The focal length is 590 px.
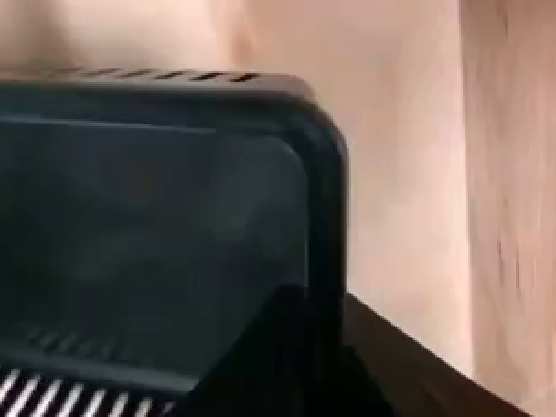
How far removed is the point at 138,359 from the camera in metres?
0.158

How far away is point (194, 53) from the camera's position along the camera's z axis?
0.137 meters

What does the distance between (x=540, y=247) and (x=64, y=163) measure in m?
0.114

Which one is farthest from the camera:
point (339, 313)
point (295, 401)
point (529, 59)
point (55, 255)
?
point (55, 255)

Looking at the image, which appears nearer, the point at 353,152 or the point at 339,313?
the point at 339,313

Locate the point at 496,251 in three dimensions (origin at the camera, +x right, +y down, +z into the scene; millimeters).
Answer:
(53, 10, 146)

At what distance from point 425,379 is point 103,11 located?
0.111 m

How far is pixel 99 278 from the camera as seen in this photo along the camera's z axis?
150 millimetres

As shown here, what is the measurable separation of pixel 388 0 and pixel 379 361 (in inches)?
3.13

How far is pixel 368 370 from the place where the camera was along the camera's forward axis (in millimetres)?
72

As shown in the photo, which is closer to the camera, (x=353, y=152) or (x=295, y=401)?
(x=295, y=401)

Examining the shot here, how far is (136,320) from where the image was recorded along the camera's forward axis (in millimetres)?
153

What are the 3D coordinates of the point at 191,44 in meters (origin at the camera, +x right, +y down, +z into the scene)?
(-0.020, -0.038, 0.136)

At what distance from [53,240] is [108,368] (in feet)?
0.130

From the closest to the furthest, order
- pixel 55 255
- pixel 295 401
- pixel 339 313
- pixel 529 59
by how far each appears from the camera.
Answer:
pixel 295 401
pixel 339 313
pixel 529 59
pixel 55 255

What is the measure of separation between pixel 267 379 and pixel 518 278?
0.100 metres

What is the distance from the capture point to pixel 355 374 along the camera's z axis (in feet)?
0.247

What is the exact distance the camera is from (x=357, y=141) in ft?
0.456

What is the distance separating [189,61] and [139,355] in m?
0.078

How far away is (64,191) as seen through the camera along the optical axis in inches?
5.52

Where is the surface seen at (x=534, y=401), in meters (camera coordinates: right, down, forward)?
(0.071, 0.053, 0.165)

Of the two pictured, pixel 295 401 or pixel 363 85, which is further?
pixel 363 85

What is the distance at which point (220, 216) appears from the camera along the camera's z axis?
134 mm
